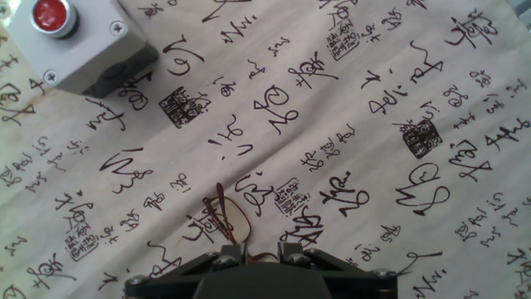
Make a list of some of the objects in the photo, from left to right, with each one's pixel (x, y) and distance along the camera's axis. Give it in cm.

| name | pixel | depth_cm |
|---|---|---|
| grey box with red button | [91, 47] | 25.4 |
| brown eyeglasses | [232, 223] | 33.1 |

